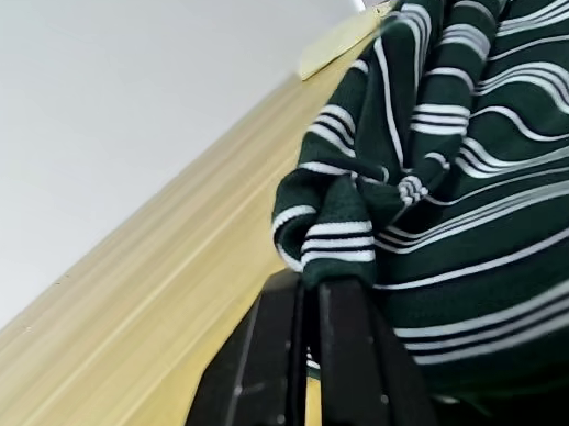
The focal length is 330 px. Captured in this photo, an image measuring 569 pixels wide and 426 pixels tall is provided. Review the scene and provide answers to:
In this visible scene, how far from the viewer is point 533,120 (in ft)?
0.47

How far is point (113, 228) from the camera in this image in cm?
59.4

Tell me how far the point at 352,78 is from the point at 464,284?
3.89 inches

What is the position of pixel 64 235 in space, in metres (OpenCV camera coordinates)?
(-0.353, 0.038, 0.561)

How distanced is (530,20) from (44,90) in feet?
1.97

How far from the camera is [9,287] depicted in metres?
0.53

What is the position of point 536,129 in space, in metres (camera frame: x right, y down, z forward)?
(0.110, -0.037, 0.141)

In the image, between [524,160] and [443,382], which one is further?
[524,160]

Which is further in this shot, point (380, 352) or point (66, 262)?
point (66, 262)

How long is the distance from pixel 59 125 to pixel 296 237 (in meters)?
0.57

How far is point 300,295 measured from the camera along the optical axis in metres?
0.08

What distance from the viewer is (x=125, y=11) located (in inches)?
22.46

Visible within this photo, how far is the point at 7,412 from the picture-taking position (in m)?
0.29

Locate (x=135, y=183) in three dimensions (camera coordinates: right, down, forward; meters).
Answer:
(-0.259, -0.050, 0.608)

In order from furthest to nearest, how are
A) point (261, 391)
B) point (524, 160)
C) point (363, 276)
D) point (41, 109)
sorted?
point (41, 109)
point (524, 160)
point (363, 276)
point (261, 391)

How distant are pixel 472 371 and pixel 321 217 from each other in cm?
6.4

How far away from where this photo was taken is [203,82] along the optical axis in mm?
645

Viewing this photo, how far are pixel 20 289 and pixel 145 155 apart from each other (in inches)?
11.18

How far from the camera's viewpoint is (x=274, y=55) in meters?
0.71

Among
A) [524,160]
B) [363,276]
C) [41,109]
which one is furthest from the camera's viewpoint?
[41,109]

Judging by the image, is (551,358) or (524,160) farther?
(524,160)

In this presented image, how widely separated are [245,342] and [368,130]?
0.10 m

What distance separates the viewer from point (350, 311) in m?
0.07
